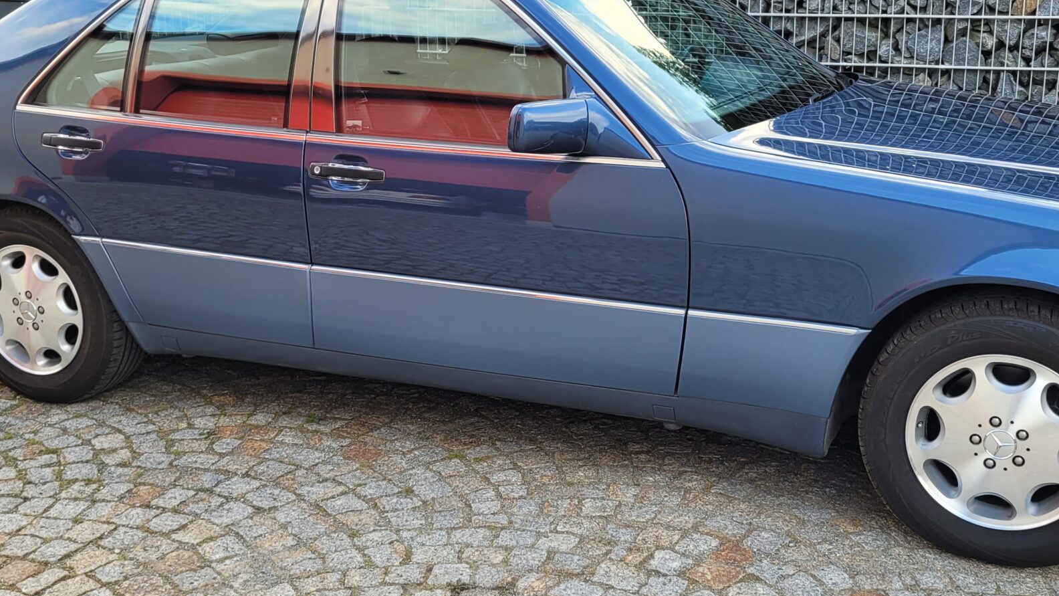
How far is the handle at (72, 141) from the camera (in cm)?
390.6
